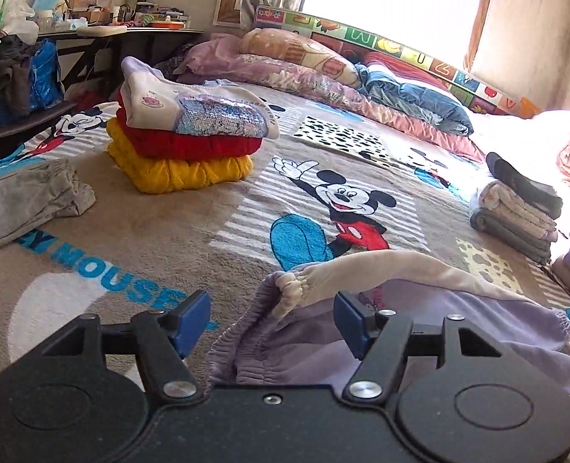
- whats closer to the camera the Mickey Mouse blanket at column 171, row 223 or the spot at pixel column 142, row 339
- The spot at pixel column 142, row 339.
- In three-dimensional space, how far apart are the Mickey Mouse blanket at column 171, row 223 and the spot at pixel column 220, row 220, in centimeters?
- ~6.3 cm
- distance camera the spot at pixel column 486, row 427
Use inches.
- Roughly 1.7 in from the viewpoint.
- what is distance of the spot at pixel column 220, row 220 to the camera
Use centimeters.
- 38.5 cm from the camera.
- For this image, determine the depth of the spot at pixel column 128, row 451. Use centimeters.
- Close to 4.0 cm.
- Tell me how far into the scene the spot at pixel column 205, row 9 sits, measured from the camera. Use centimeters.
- 151.7 cm or so.
